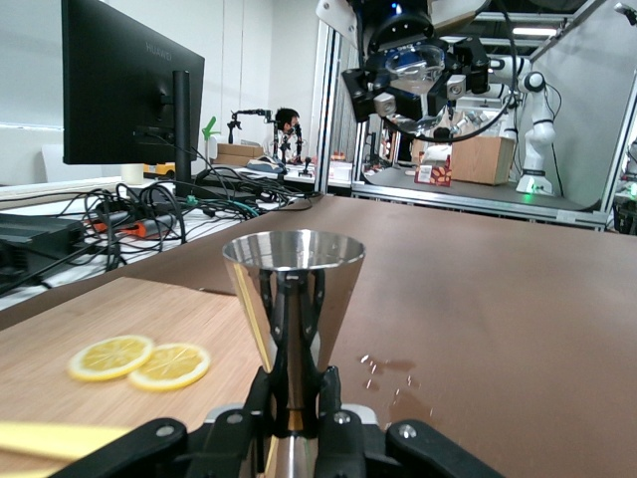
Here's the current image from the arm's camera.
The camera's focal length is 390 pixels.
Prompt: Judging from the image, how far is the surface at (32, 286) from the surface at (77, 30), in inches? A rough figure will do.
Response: 21 inches

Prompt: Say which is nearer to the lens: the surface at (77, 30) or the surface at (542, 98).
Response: The surface at (77, 30)

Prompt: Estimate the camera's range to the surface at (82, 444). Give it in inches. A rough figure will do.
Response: 8 inches

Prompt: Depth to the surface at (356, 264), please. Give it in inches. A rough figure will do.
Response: 5 inches

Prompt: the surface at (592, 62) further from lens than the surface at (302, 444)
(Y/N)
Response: Y

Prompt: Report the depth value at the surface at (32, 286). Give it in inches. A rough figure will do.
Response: 17 inches

